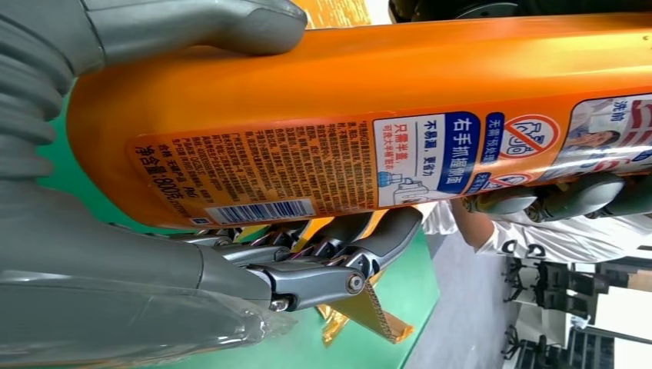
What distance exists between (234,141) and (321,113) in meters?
0.028

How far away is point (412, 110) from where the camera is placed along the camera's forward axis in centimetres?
10.2

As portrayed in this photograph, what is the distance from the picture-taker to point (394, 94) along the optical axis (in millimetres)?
100

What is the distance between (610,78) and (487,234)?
917 millimetres

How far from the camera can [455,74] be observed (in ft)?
0.329

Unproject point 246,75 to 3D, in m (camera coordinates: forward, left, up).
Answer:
(0.095, 0.023, 0.033)

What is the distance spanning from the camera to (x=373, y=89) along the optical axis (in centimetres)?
9.9

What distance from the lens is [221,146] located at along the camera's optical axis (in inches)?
3.99

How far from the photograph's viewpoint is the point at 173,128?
0.318ft

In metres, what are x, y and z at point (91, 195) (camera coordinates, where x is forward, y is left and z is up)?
(0.232, 0.165, -0.004)

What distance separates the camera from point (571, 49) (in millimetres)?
103

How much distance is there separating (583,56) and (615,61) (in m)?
0.011

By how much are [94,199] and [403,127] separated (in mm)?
230

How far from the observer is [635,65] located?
104 millimetres

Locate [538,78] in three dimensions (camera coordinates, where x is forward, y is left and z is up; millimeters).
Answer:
(102, -66, 34)

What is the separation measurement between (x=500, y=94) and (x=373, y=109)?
0.133ft

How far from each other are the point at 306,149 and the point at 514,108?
68 mm

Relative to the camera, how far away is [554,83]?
0.103m
